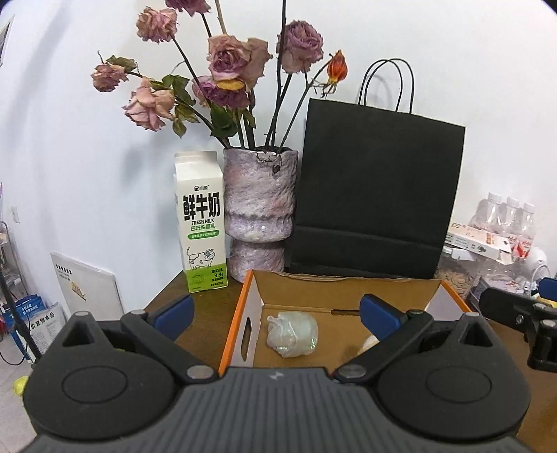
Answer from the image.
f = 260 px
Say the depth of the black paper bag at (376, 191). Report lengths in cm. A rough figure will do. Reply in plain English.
Depth: 37 centimeters.
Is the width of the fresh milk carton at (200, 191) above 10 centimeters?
no
